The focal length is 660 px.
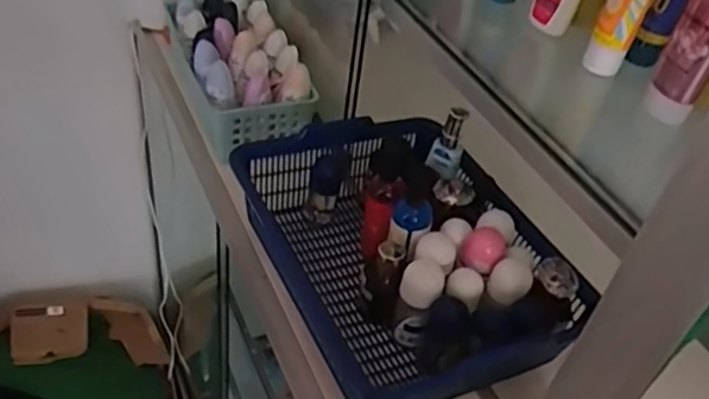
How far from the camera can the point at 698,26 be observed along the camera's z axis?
0.548 m

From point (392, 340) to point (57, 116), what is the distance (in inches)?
33.46

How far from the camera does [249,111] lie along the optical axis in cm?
78.2

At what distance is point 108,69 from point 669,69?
0.883 m

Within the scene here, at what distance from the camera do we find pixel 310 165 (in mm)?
746

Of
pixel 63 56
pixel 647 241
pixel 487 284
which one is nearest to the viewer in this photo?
pixel 647 241

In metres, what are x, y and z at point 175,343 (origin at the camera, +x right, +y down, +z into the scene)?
(-0.407, 0.328, 1.490)

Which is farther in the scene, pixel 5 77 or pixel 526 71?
pixel 5 77

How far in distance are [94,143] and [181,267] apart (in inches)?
16.75

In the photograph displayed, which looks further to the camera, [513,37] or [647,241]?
[513,37]

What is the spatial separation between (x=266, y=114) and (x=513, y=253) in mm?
338

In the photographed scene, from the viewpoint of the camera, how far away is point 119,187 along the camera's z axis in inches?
52.97

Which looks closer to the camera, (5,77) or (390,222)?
(390,222)

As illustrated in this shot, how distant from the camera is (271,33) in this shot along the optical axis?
869 mm

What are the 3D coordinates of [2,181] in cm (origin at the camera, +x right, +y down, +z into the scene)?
(-70.5, -3.6, 133.2)

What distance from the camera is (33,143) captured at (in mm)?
1266

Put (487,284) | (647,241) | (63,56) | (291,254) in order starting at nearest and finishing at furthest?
(647,241), (487,284), (291,254), (63,56)

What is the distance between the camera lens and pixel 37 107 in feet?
3.927

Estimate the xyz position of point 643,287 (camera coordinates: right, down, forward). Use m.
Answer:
(0.178, 0.055, 0.410)

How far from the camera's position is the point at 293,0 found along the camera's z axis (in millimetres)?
1087

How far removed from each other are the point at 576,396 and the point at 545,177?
30.8 cm

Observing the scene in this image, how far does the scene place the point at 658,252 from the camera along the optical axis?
0.392 m

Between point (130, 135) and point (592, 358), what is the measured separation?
39.52 inches
